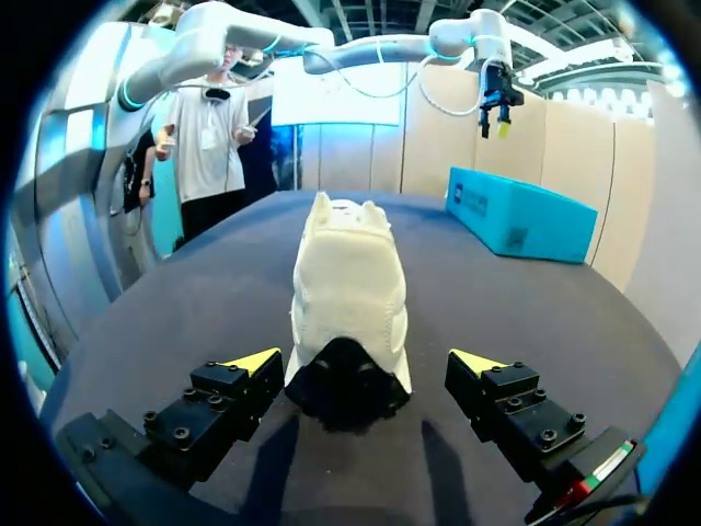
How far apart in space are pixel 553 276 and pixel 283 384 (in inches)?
17.58

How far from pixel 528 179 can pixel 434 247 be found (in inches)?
83.95

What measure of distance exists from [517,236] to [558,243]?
12.4 cm

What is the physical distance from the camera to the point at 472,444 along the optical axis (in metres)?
0.110

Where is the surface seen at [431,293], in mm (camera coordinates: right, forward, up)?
(80, 275, -29)

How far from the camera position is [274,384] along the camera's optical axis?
0.100 metres

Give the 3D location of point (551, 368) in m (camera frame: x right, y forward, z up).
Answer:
(0.181, 0.156, -0.097)

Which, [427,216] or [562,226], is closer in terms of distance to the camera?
[562,226]

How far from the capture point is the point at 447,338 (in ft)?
0.675

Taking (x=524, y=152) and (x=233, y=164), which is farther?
(x=524, y=152)

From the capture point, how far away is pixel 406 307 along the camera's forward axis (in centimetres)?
24.8

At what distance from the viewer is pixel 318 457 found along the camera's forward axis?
0.345ft

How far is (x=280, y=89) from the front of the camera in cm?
135.9

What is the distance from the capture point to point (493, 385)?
6.0 cm

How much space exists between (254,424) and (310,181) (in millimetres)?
2166

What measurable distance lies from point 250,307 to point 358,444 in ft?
0.605

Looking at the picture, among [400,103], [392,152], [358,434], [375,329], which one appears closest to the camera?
[375,329]

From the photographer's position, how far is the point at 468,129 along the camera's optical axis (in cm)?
161.1

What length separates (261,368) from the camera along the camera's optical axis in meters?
0.088

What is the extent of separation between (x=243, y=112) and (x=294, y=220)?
112.4cm

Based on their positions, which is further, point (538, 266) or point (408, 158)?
point (408, 158)

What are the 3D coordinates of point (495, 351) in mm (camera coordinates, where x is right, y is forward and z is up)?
(124, 186, -78)

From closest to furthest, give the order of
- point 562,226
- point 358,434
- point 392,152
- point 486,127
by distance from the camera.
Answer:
point 358,434 → point 562,226 → point 486,127 → point 392,152
